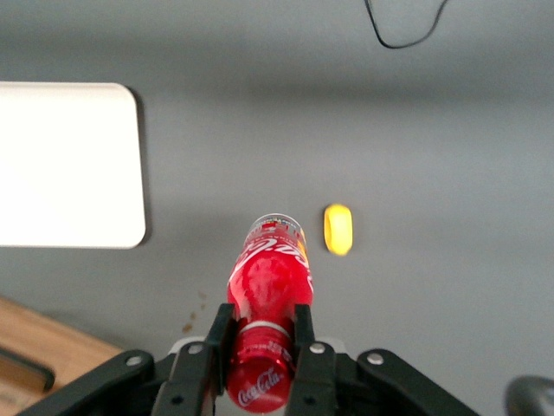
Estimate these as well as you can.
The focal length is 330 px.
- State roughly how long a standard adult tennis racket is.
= A standard adult tennis racket is about 27 inches (69 cm) long.
- I'd like the distance from the camera to the bottle at pixel (x=268, y=277). In millimetres, please. Leave out the unit.
= 165
- Give an estimate of the distance between the bottle at pixel (x=268, y=277) and the point at (x=432, y=105). In millimetres, please. Leave out the unit.
= 478
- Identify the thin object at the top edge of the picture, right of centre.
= a black cable
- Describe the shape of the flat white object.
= rectangular with rounded corners
- From the camera's point of view, which is nearer: the point at (x=431, y=36) or the point at (x=350, y=338)?
= point at (x=431, y=36)
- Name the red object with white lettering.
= a Coca-Cola bottle
- How far apart, point to point, are the point at (x=67, y=201) and the point at (x=246, y=204) in millimetres? Leave out the unit.
= 304
